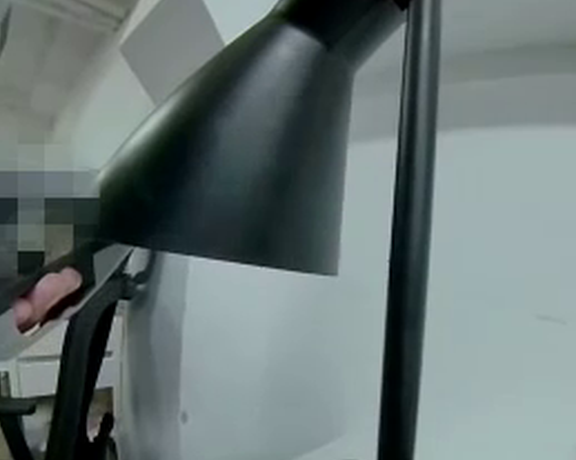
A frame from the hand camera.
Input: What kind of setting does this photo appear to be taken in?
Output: An indoor room with pale walls
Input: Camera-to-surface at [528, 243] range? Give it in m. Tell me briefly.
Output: Its depth is about 0.384 metres.
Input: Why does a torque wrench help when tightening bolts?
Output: It lets you tighten a bolt to a set torque, so it is neither too loose nor too tight.
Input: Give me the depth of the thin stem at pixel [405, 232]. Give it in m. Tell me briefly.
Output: I'd estimate 0.095 metres.
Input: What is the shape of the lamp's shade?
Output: A flared cone
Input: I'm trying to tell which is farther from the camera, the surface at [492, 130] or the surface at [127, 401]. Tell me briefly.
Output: The surface at [127, 401], I'd say.
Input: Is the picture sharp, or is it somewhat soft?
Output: Somewhat soft, with little fine detail
